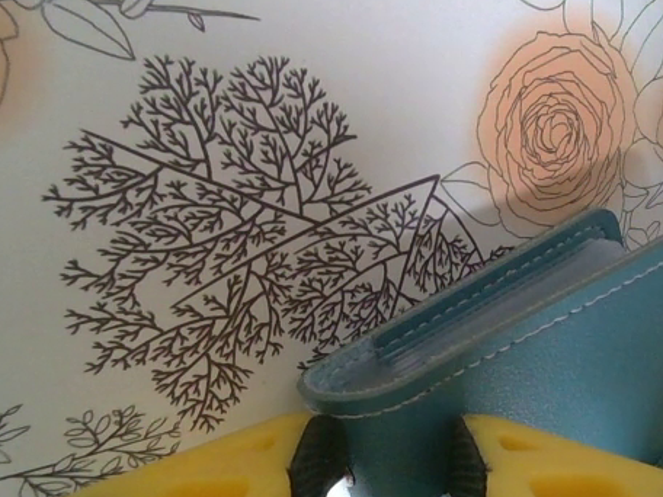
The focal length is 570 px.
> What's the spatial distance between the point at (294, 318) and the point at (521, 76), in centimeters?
Around 6.1 centimetres
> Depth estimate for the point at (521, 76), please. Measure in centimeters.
Around 10.3 centimetres
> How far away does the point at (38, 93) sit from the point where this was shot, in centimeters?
Around 7.8 centimetres
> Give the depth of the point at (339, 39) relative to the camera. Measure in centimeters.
Around 9.0 centimetres
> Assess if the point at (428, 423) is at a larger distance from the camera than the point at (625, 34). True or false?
False
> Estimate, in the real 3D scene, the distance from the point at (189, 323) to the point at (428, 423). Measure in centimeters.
Around 4.1 centimetres
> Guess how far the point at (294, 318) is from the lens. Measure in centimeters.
Around 9.8 centimetres
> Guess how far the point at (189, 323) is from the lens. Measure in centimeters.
Around 9.2 centimetres
